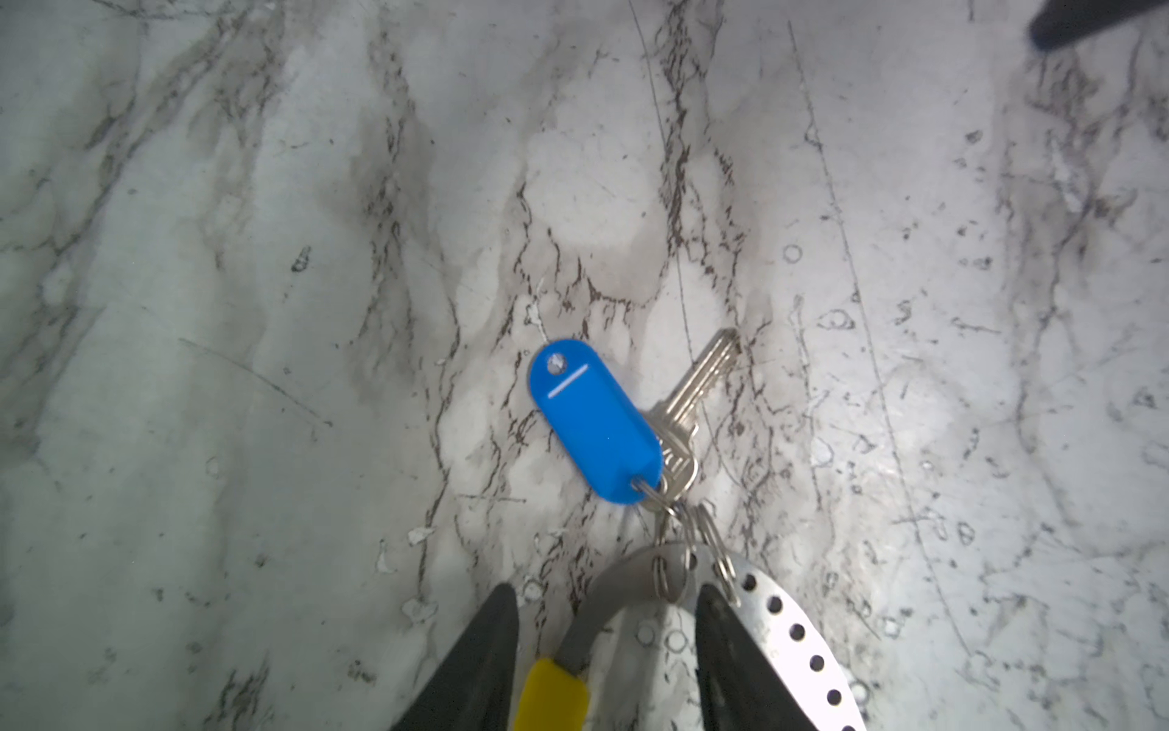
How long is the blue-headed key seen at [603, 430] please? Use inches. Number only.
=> 1.7
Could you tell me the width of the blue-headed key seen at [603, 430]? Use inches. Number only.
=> 0.9
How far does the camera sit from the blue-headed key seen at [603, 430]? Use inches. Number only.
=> 4.5
